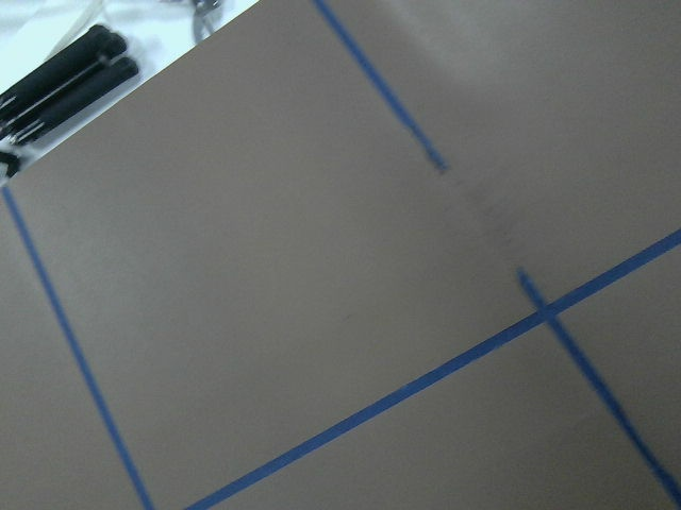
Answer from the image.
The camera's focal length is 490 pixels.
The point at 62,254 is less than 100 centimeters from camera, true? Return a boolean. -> True
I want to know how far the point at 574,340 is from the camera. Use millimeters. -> 386 millimeters.
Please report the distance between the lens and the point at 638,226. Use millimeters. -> 384 millimeters.
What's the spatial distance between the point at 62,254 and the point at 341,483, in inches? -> 13.5 inches.
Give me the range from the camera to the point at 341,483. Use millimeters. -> 422 millimeters.
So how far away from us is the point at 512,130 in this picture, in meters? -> 0.405 meters.
